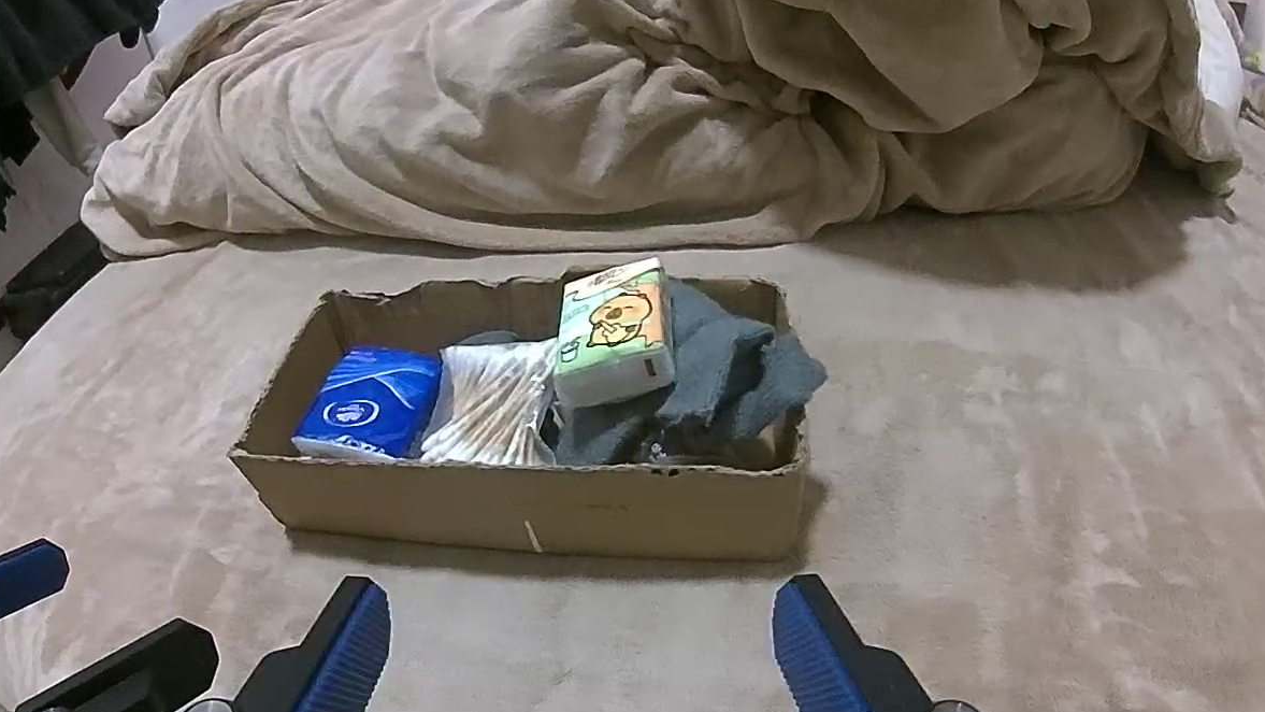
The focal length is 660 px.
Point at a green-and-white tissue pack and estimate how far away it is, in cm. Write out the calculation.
Position in the image: (616, 331)
Opposite edges: (557, 344), (669, 328)
Size in pixels = √((669 − 557)² + (344 − 328)²) = 113 px
Actual size ≈ 4.5 cm
Distance = focal length × actual size / size in pixels = 660 × 4.5 / 113 = 26.3 cm
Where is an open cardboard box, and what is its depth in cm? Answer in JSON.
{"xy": [547, 507], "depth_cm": 26.4}
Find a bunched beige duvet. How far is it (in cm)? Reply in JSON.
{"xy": [699, 59], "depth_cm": 43.6}
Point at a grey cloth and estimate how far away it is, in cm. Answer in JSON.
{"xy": [721, 378], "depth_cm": 24.2}
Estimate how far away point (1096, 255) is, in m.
0.390
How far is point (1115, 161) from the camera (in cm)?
41.2
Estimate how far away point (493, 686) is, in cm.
25.9
